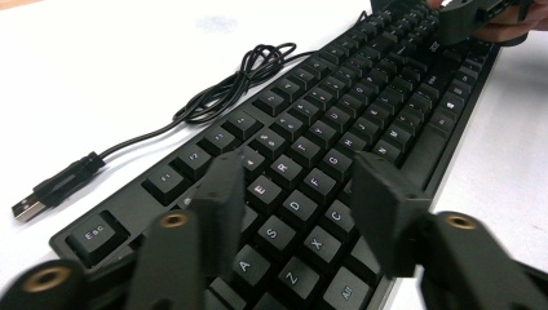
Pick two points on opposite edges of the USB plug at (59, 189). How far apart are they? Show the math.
Physical size ≈ 1.2 cm
Opposite edges: (51, 178), (65, 197)
Apparent size = sqrt((65 - 51)^2 + (197 - 178)^2) = 24 px
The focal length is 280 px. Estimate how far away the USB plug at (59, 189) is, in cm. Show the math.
Depth = focal length * physical size / apparent size = 280 * 1.2 / 24 = 14.0 cm
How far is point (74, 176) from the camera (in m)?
0.15
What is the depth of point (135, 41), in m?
0.26
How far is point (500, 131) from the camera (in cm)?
22.4
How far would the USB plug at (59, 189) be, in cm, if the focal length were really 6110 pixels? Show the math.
Depth = focal length * physical size / apparent size = 6110 * 1.2 / 24 = 305.5 cm
